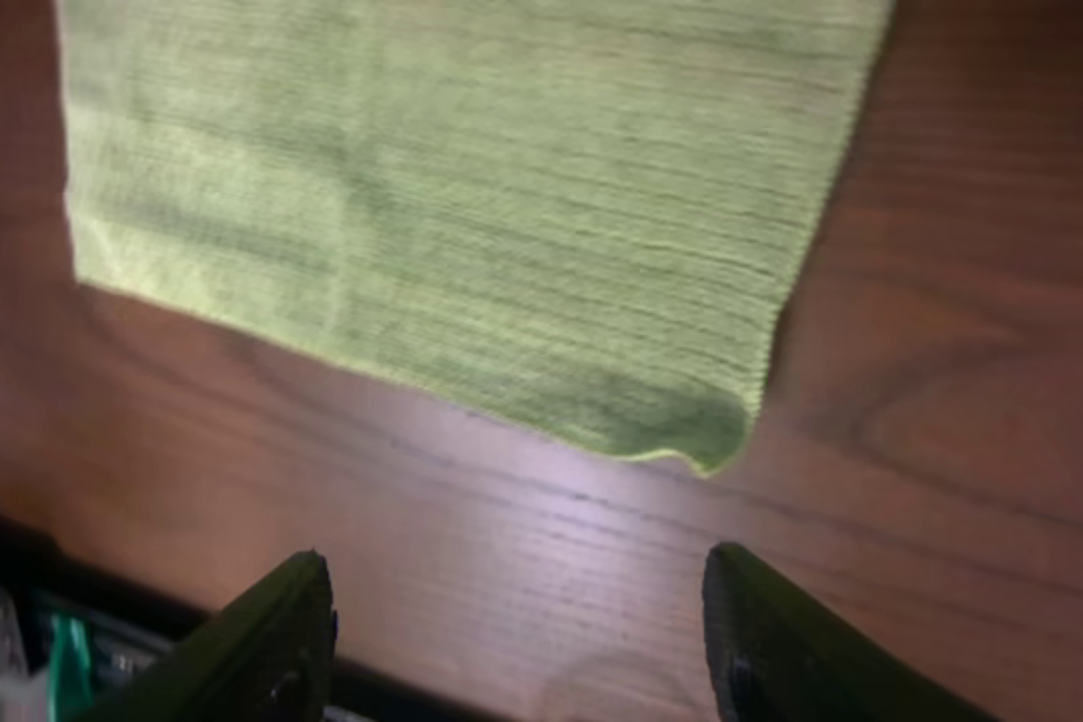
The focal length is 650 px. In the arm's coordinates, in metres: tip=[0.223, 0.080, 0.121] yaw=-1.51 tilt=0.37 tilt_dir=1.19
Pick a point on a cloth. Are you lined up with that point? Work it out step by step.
Cloth: pixel (482, 193)
Where the gripper would land: (644, 358)
Offset right in the picture ≈ -0.057 m
Offset up in the picture ≈ 0.054 m
Picture right, in the arm's axes = (cos(yaw), sin(yaw)) = (cos(-1.51), sin(-1.51)) = (0.061, -0.998)
Picture up, in the arm's axes = (-sin(yaw), cos(yaw)) = (0.998, 0.061)
Move = offset right × picture right + offset up × picture up = -0.057 × (0.061, -0.998) + 0.054 × (0.998, 0.061) = (0.050, 0.060) m
New position = tip + move = (0.223, 0.080) + (0.050, 0.060) = (0.273, 0.140) m
Distance to move = √(0.050² + 0.060²) = 0.078 m
Lined up (within 0.02 m)? 0.078 ≥ 0.02, so no
